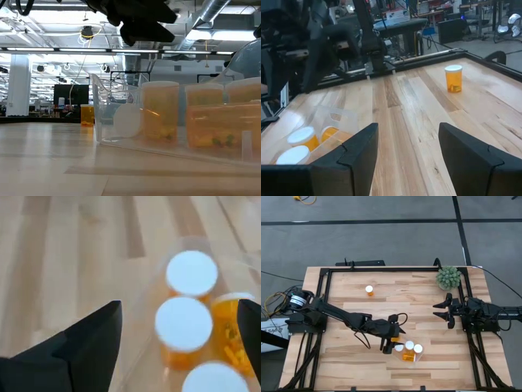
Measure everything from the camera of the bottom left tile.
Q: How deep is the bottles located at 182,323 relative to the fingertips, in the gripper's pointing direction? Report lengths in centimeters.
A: 6.8 cm
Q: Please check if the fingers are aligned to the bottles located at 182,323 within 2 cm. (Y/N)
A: N
